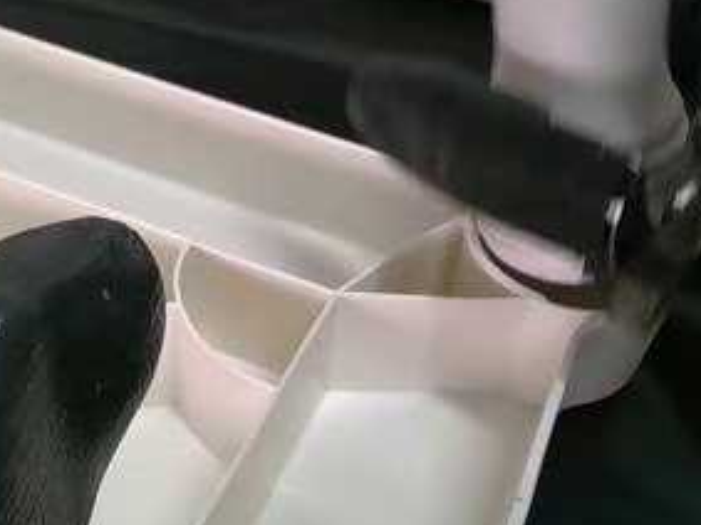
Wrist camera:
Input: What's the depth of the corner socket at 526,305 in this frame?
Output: Around 210 millimeters.
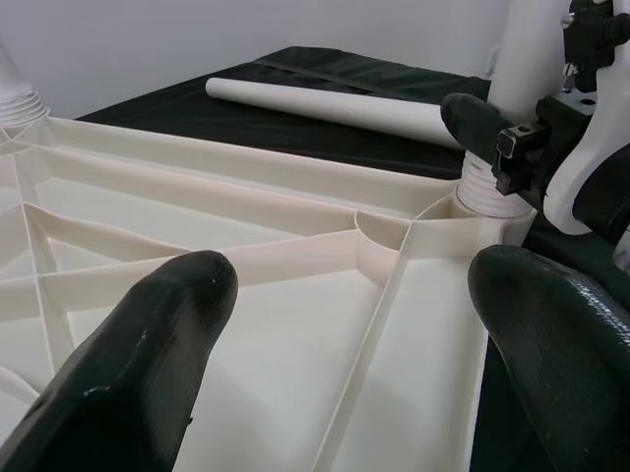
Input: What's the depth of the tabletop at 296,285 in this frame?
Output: Around 227 millimeters.
